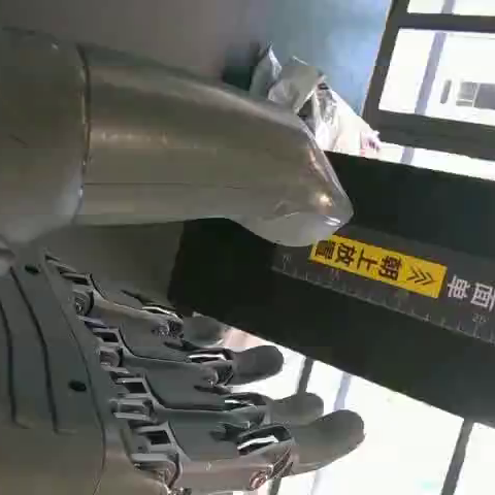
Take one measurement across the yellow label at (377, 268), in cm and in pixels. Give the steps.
True size ≈ 2.3 cm
Opposite edges: (374, 279), (383, 248)
Apparent size = √((383 − 374)² + (279 − 248)²) = 32 px
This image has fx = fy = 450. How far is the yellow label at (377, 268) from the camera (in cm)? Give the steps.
Depth = focal length × true size ÷ apparent size = 450 × 2.3 ÷ 32 = 32.3 cm
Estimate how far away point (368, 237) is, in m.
0.322
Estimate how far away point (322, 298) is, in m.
0.339
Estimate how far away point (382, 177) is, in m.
0.320
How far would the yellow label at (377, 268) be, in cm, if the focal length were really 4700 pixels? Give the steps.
Depth = focal length × true size ÷ apparent size = 4700 × 2.3 ÷ 32 = 337.8 cm
